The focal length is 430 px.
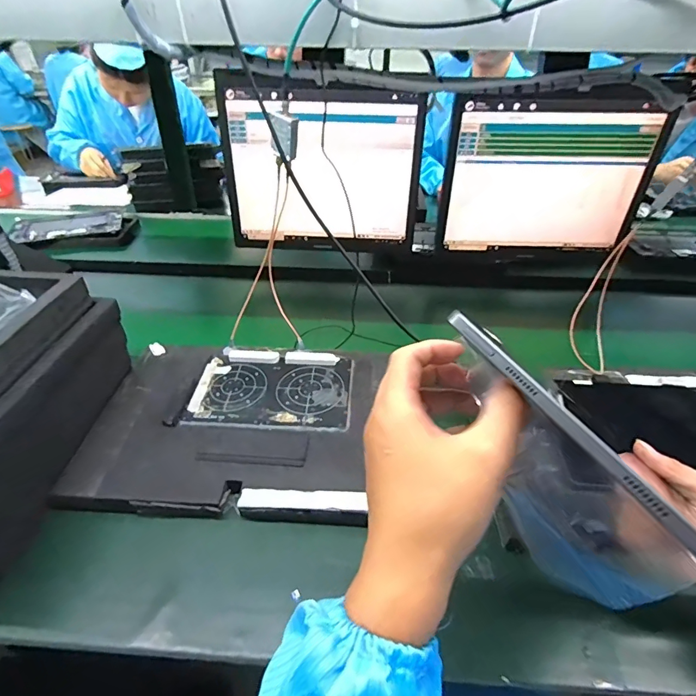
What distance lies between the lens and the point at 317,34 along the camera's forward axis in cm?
42.3

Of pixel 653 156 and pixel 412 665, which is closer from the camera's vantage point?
pixel 412 665

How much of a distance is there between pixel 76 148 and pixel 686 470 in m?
1.688

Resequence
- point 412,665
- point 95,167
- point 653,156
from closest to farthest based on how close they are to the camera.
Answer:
point 412,665 → point 653,156 → point 95,167

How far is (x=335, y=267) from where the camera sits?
0.915 m

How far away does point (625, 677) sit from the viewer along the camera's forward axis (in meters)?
0.359

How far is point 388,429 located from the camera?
0.238 meters

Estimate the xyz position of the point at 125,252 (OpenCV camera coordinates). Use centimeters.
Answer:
(-50.8, -21.7, 99.3)

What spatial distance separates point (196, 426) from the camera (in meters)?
0.534

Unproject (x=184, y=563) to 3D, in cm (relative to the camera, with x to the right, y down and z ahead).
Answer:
(-16.3, 21.6, 43.4)

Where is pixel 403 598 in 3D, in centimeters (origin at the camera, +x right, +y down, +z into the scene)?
(2.6, 11.8, 20.4)

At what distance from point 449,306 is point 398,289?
0.350 feet

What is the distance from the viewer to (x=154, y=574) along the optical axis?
1.400ft

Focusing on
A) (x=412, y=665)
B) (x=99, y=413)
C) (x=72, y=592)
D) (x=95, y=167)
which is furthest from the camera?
(x=95, y=167)

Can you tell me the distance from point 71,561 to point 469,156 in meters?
0.807

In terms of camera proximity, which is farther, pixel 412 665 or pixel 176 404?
pixel 176 404

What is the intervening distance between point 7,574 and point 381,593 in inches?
16.25

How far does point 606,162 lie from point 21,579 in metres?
1.002

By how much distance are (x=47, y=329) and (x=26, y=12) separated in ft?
1.046

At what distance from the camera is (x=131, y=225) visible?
3.596 ft

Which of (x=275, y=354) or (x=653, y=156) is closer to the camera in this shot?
(x=275, y=354)

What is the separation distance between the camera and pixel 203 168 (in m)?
1.174

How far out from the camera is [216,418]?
543 mm
